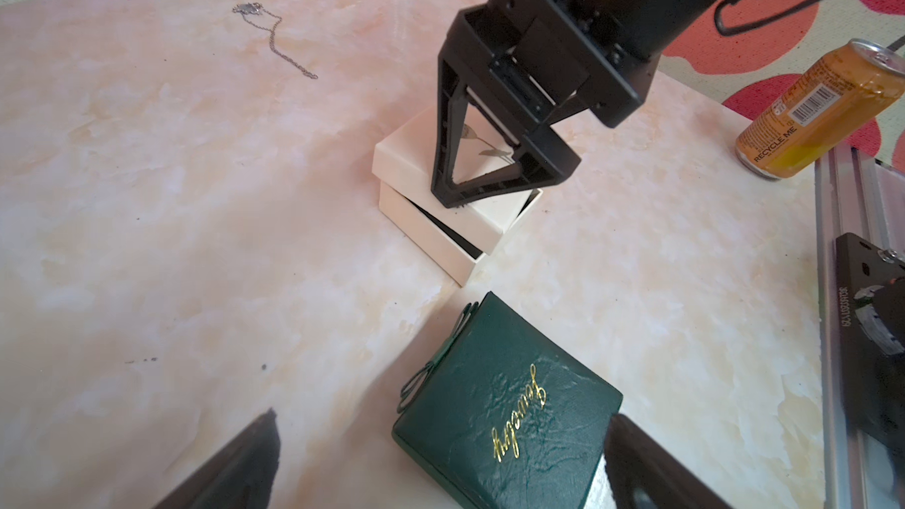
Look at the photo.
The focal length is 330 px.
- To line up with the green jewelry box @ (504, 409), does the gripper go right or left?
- Right
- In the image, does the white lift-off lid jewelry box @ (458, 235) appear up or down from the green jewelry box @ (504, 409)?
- Up
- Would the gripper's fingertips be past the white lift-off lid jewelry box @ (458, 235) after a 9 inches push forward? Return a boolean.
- True
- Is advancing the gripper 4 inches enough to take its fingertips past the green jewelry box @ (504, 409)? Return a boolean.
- True
